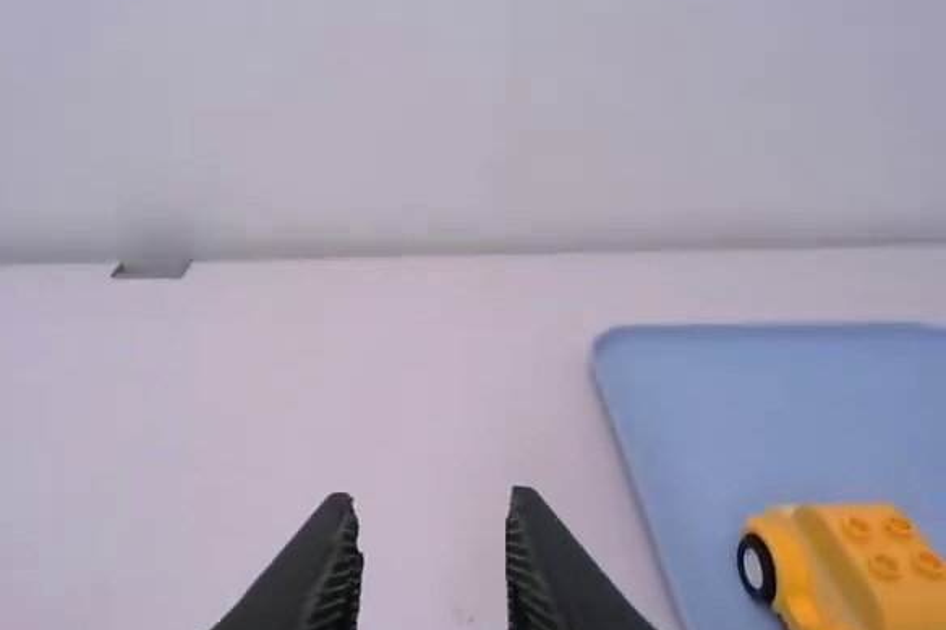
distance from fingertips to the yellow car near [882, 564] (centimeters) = 23.6
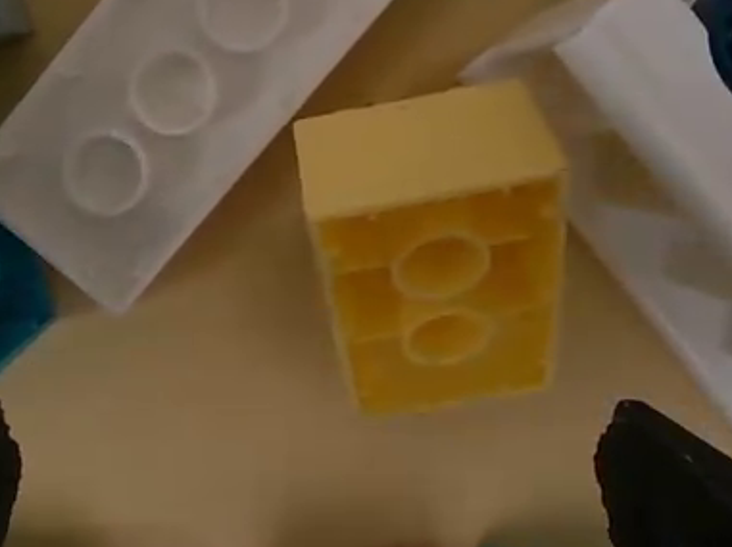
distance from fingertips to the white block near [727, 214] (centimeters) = 5.7
